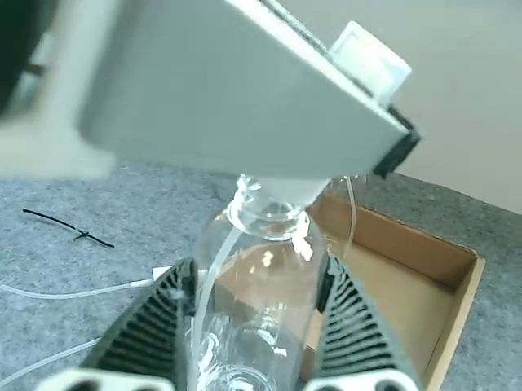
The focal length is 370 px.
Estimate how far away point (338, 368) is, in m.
0.082
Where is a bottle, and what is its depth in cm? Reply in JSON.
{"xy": [263, 243], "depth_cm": 10.8}
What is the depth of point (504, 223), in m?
0.402
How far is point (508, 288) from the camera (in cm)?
32.1
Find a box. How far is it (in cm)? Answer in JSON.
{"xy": [421, 277], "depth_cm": 32.4}
